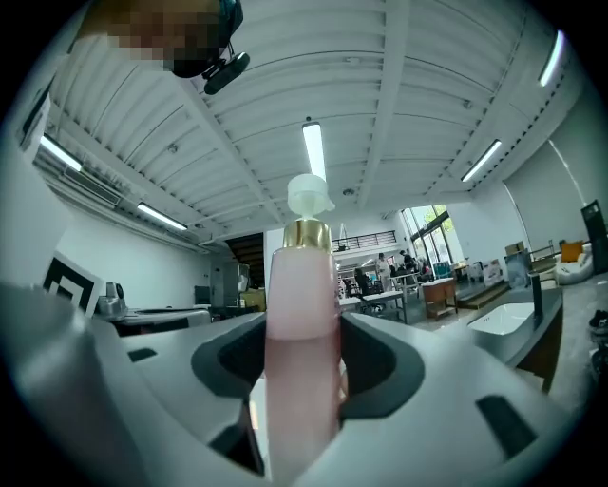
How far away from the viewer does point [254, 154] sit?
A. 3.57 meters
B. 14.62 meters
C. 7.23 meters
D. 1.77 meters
D. 1.77 meters

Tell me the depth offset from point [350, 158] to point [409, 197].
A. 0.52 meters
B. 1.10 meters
B. 1.10 meters

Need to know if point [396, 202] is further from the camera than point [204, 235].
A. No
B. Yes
A. No

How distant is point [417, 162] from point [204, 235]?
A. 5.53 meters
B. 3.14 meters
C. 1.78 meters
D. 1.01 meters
A. 5.53 meters

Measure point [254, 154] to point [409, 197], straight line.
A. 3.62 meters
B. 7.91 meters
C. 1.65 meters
A. 3.62 meters

